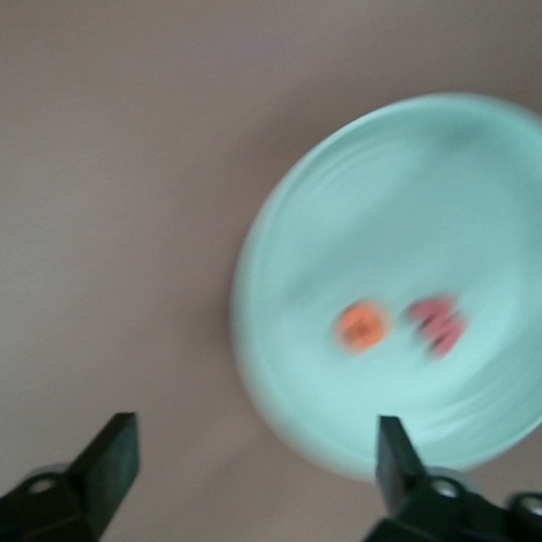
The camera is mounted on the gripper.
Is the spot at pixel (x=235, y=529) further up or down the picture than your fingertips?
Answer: down
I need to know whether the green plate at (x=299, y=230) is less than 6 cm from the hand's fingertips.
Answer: no
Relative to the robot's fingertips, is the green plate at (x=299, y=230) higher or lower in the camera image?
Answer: higher
